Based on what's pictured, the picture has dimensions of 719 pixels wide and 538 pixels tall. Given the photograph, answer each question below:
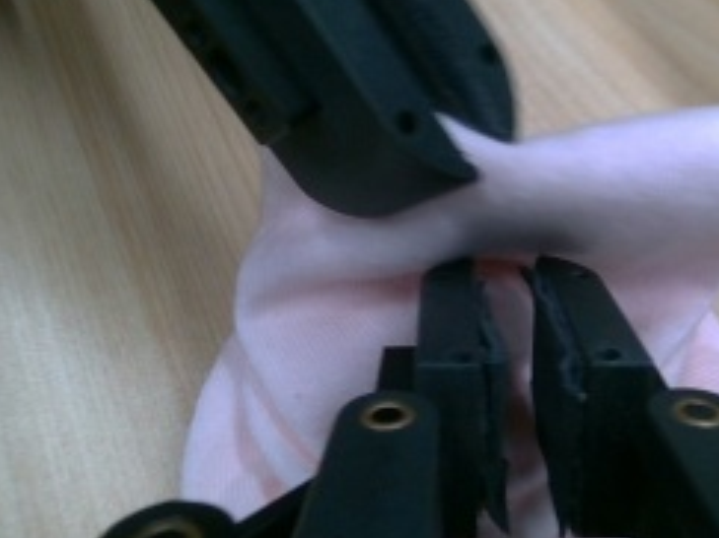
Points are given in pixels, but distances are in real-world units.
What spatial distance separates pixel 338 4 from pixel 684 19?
0.466 feet

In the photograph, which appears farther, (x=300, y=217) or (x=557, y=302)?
(x=300, y=217)

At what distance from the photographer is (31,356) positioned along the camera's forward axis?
0.123 metres

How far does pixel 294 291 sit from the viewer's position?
0.096m

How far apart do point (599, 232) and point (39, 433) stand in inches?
3.84

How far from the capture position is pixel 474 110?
8.2 centimetres

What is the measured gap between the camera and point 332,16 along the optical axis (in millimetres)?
69

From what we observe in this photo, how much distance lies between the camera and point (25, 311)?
127 millimetres

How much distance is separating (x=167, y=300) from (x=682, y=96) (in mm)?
132

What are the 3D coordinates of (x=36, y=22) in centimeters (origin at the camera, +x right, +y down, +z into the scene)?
(-7.4, -5.8, 16.2)

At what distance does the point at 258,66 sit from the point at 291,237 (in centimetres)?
3.0

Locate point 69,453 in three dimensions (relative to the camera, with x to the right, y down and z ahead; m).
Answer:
(-0.048, 0.031, 0.115)

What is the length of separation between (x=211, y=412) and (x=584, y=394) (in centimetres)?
6.5

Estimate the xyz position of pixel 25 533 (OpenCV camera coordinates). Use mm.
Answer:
(-52, 42, 110)

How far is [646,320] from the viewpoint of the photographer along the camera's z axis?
0.303 ft

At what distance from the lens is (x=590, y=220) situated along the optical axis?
0.266ft

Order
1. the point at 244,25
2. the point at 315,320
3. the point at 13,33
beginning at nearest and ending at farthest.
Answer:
1. the point at 244,25
2. the point at 315,320
3. the point at 13,33

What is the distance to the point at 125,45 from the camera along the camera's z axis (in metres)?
0.159

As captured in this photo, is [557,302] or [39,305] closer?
[557,302]

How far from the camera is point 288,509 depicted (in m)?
0.060

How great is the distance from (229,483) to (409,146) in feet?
0.189

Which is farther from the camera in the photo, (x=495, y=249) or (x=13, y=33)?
(x=13, y=33)

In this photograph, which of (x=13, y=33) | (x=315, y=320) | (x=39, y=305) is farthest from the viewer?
(x=13, y=33)
